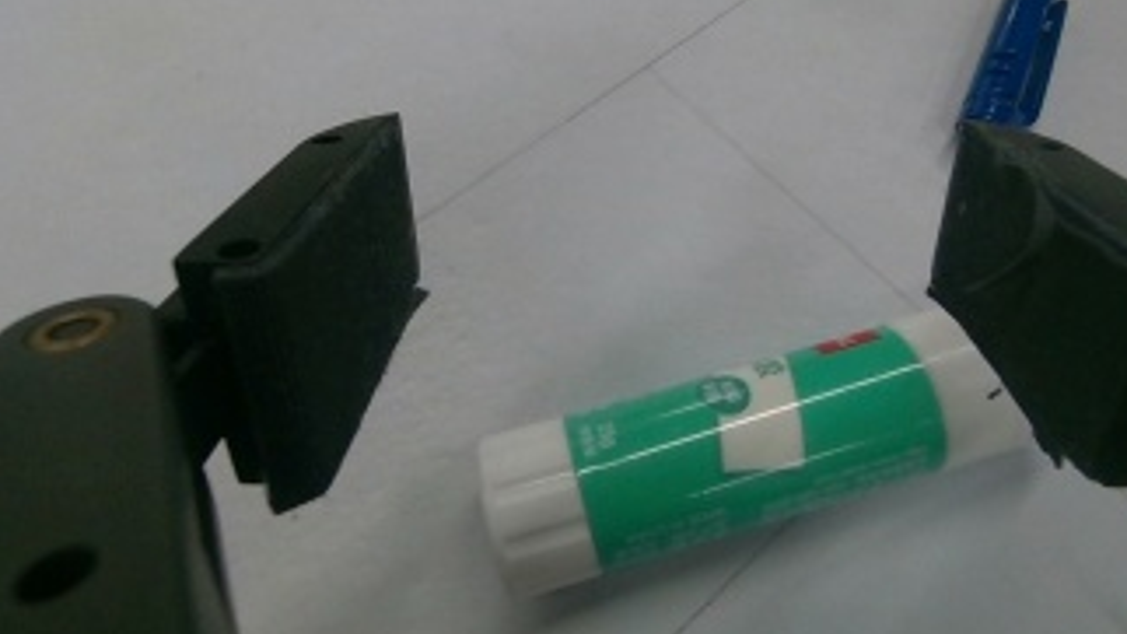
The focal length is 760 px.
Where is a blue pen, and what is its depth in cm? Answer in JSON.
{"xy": [1009, 82], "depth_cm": 16.6}
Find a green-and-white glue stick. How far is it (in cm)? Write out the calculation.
Position in the image: (624, 481)
Edge pixels: (727, 373), (771, 521)
Size in pixels = √((771 − 727)² + (521 − 373)²) = 154 px
Actual size ≈ 2.3 cm
Distance = focal length × actual size / size in pixels = 760 × 2.3 / 154 = 11.4 cm
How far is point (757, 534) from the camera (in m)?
0.132
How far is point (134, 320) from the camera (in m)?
0.072
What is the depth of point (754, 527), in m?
0.119
